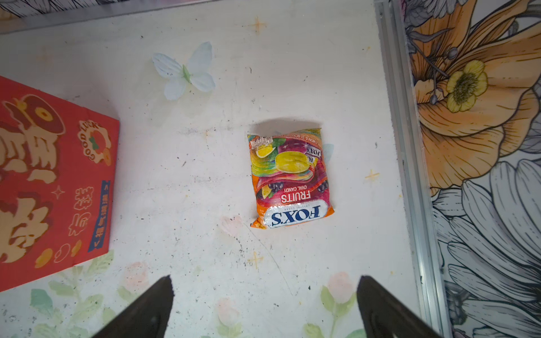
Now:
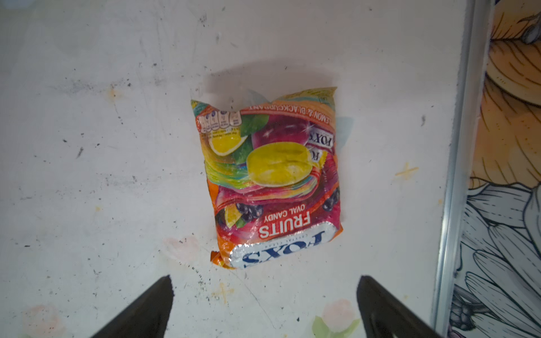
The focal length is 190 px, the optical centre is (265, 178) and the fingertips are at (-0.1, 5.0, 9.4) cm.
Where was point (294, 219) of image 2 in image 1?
[301, 193]
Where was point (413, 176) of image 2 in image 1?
[377, 179]
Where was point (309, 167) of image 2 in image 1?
[308, 165]
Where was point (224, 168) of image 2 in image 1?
[263, 164]
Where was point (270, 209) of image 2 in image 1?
[287, 185]
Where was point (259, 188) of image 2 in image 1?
[281, 173]
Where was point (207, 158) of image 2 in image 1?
[253, 162]
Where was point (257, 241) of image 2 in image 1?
[280, 204]
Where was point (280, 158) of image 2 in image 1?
[291, 158]
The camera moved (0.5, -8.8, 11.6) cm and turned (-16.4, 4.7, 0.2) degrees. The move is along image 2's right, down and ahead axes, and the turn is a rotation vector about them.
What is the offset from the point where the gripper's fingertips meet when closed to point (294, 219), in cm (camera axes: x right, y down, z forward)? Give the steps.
Same point in image 1: (301, 193)
Lens distortion: small
With the camera's turn undone = (301, 193) rotated by (16.4, -4.7, -0.2) degrees = (285, 138)
Shift in y = 138 − 219 = -81 px
Pixels from centre = 138 − 178 = -40 px
Depth = (focal length × move down − pixels from centre × move ahead) ÷ shift = (190 × (-8.8) − (-40) × 11.6) ÷ (-81) = (-1672 − (-464)) ÷ (-81) = -1208 ÷ (-81) = 14.9 cm
Right of the camera ≈ 2.3 cm
Down from the camera ≈ 3.0 cm
From the fingertips = (right, down, depth) − fingertips = (2.3, 3.0, 14.9) − (-0.1, 5.0, 9.4) = (2.4, -2.0, 5.5) cm
Between the fingers? no
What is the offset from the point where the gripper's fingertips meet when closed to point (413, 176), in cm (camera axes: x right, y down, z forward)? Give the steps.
Same point in image 1: (377, 179)
Lens distortion: small
With the camera's turn undone = (377, 179) rotated by (16.4, -4.7, -0.2) degrees = (361, 124)
Shift in x = 361 − 413 = -52 px
Pixels from centre = 361 − 265 = 96 px
Depth = (focal length × move right − pixels from centre × move ahead) ÷ shift = (190 × 0.5 − 96 × 11.6) ÷ (-52) = (95 − 1113.6) ÷ (-52) = -1018.6 ÷ (-52) = 19.6 cm
Right of the camera = (x − centre x) × depth ÷ focal length = (413 − 265) × 19.6 ÷ 190 = 15.3 cm
Down from the camera = (y − centre y) × depth ÷ focal length = (176 − 178) × 19.6 ÷ 190 = -0.2 cm
From the fingertips = (right, down, depth) − fingertips = (15.3, -0.2, 19.6) − (-0.1, 5.0, 9.4) = (15.4, -5.2, 10.2) cm
Between the fingers? no
